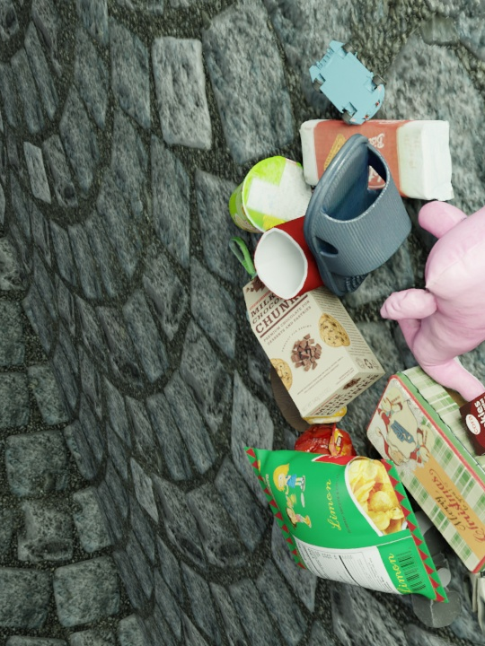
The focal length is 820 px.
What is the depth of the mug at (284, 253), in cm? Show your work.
Edge pixels: (274, 226), (294, 297)
Real span: about 8.7 cm
Apparent span = sqrt((294 - 274)^2 + (297 - 226)^2) = 74 px
Depth = focal length * real span / apparent span = 820 * 8.7 / 74 = 96.4 cm
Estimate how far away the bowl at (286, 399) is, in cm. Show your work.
Edge pixels: (270, 367), (308, 428)
Real span: about 10.4 cm
Apparent span = sqrt((308 - 270)^2 + (428 - 367)^2) = 72 px
Depth = focal length * real span / apparent span = 820 * 10.4 / 72 = 118.4 cm
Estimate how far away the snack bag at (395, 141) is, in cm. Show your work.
Edge pixels: (302, 158), (451, 160)
Real span: about 16.0 cm
Apparent span = sqrt((451 - 302)^2 + (160 - 158)^2) = 149 px
Depth = focal length * real span / apparent span = 820 * 16.0 / 149 = 88.1 cm
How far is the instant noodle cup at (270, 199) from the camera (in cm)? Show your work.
Edge pixels: (230, 216), (308, 185)
Real span: about 10.8 cm
Apparent span = sqrt((308 - 230)^2 + (216 - 185)^2) = 84 px
Depth = focal length * real span / apparent span = 820 * 10.8 / 84 = 105.4 cm
